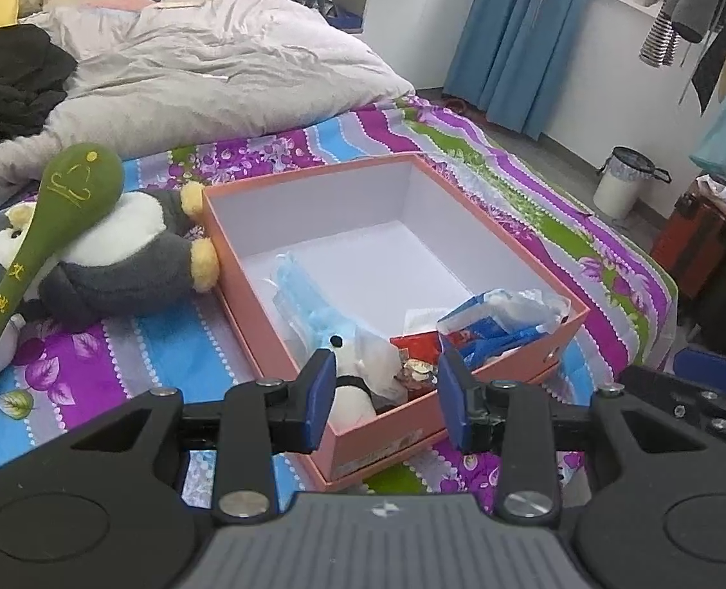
- distance camera the crumpled plastic bag @ x=498, y=314
- Roughly 405 millimetres from the viewpoint.
- Seen from the camera, which is farther off, the grey penguin plush @ x=130, y=257 or the white bin @ x=623, y=180?
- It would be the white bin.
- Could you estimate how far the green soft mallet @ x=66, y=193 is from the camera?
- Around 434 millimetres.
- For this image, determine the depth of the point at x=26, y=248.
- I'd estimate 410 millimetres.
- How much distance separates the camera from the striped bedspread @ x=524, y=185?
- That's 883 millimetres.
- Assess if the point at x=626, y=176 is at a larger distance from the camera than the grey duvet @ x=209, y=58.
- Yes.
